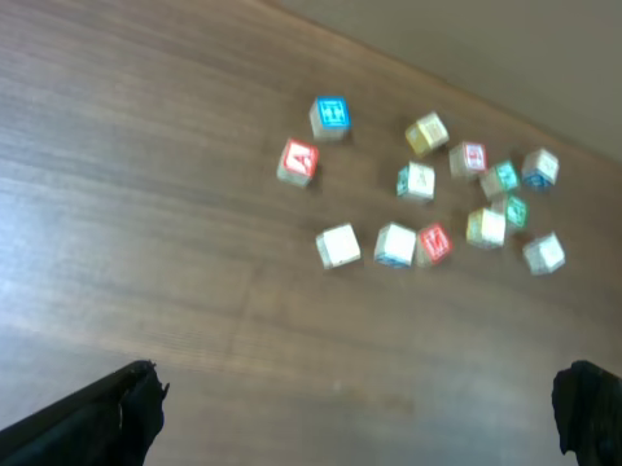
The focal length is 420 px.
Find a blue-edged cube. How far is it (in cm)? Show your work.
Pixel: (331, 121)
Opposite edges: (330, 97), (330, 139)
Apparent span = 139 - 97 = 42 px
Physical span ≈ 4.1 cm
Distance = focal length * physical span / apparent span = 420 * 4.1 / 42 = 41.0 cm
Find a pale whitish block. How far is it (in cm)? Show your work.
Pixel: (336, 241)
Opposite edges: (332, 229), (343, 262)
Apparent span = sqrt((343 - 332)^2 + (262 - 229)^2) = 35 px
Physical span ≈ 3.3 cm
Distance = focal length * physical span / apparent span = 420 * 3.3 / 35 = 39.6 cm
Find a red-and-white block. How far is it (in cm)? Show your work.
Pixel: (299, 157)
Opposite edges: (291, 182), (304, 144)
Apparent span = sqrt((304 - 291)^2 + (182 - 144)^2) = 40 px
Physical span ≈ 3.9 cm
Distance = focal length * physical span / apparent span = 420 * 3.9 / 40 = 41.0 cm
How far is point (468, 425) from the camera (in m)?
0.437
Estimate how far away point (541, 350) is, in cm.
49.0
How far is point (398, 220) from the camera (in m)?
0.457
